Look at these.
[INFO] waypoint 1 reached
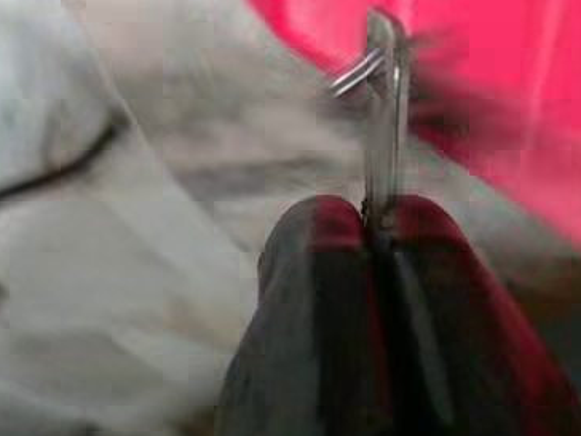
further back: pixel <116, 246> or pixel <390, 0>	Pixel <116, 246>.
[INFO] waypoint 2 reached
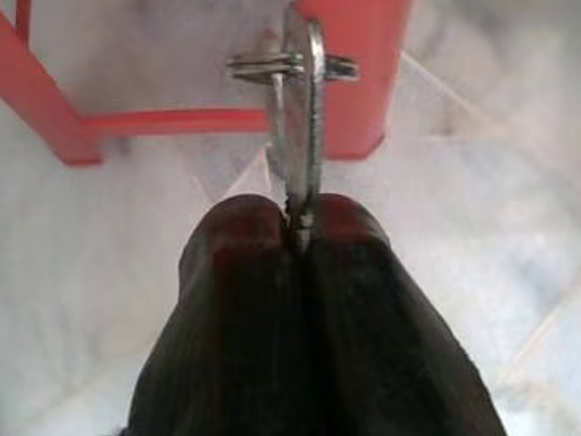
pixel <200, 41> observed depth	66.0cm.
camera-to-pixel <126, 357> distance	62.5cm.
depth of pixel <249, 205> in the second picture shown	9.9cm.
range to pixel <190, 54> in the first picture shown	70.9cm.
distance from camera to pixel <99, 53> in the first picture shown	69.8cm.
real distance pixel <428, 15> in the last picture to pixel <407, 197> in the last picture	19.5cm.
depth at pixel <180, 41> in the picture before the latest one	71.2cm.
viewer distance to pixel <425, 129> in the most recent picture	65.8cm.
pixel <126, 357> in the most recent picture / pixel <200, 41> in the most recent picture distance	33.1cm.
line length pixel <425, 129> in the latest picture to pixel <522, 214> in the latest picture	13.0cm.
